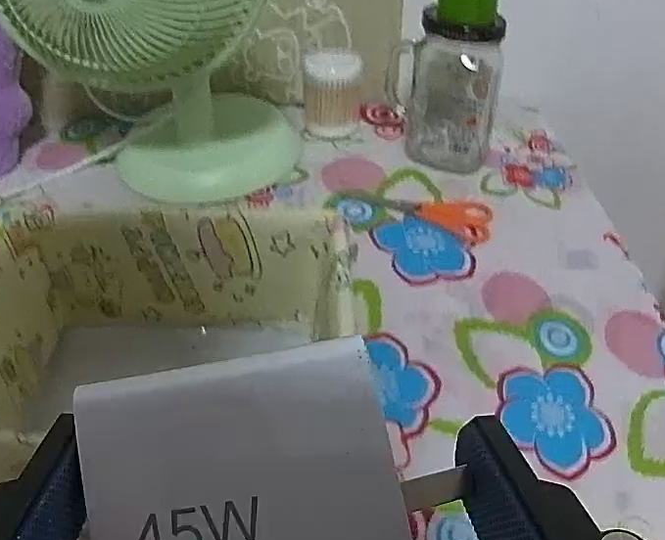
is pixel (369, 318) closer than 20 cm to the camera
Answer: no
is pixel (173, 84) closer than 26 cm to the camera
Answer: no
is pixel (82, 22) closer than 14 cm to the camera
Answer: no
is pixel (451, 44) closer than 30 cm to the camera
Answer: no
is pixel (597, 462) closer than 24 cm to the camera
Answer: no
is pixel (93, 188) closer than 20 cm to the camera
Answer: no
